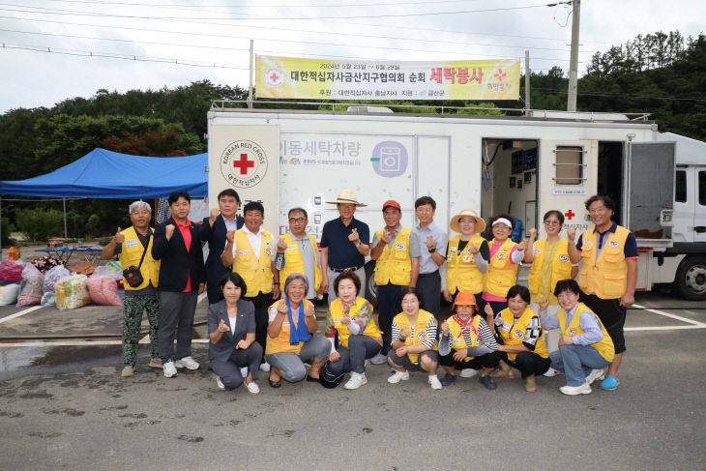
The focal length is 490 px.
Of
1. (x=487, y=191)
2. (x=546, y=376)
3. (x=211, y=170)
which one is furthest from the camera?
(x=487, y=191)

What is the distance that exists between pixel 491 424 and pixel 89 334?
4906mm

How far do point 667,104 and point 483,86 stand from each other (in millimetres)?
37145

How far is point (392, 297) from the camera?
15.7ft

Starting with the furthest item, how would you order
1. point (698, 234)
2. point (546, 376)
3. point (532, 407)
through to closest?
point (698, 234) > point (546, 376) > point (532, 407)

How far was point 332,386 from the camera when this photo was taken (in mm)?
4211

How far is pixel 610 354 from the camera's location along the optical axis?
407cm

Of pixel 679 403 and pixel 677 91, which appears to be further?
pixel 677 91

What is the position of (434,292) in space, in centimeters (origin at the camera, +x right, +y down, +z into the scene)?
(80, 56, 482)

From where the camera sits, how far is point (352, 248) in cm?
480

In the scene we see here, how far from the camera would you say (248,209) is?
4395 mm

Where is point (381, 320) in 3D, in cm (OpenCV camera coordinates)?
(28, 84, 488)

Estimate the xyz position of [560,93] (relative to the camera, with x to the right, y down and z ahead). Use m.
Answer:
(19.30, -13.23, 45.78)

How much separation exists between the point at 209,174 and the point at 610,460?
538cm

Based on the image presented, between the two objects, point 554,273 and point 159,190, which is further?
point 159,190

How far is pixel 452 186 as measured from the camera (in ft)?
22.7

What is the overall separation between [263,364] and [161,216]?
38.5 feet

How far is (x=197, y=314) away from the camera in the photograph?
7.23 m

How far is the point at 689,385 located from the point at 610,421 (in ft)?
4.19

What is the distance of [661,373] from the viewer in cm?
456

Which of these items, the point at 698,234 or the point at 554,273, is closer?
the point at 554,273

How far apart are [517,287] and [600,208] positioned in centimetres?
96

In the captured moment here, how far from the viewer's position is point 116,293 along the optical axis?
7727 mm
